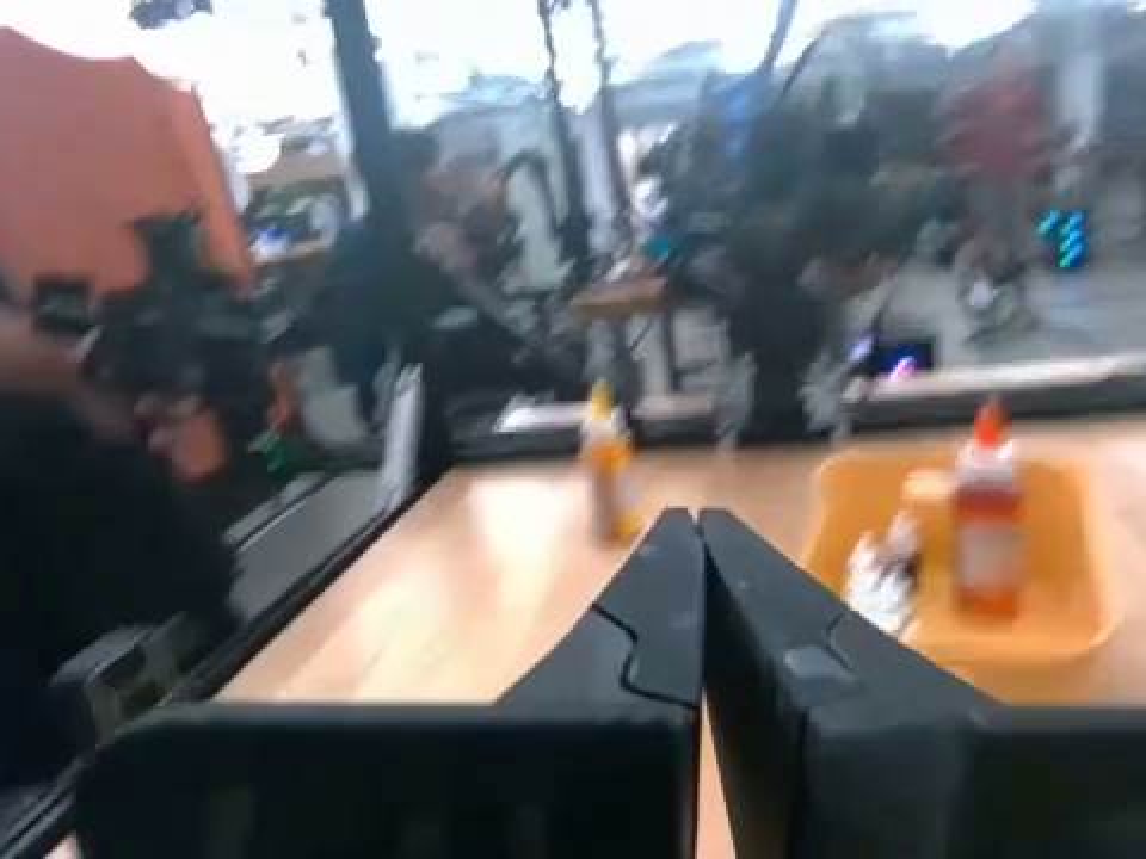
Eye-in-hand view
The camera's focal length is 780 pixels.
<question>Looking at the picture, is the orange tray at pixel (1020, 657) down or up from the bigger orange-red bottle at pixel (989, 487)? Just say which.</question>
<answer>down</answer>
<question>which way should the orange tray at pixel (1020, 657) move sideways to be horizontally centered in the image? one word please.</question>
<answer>left</answer>
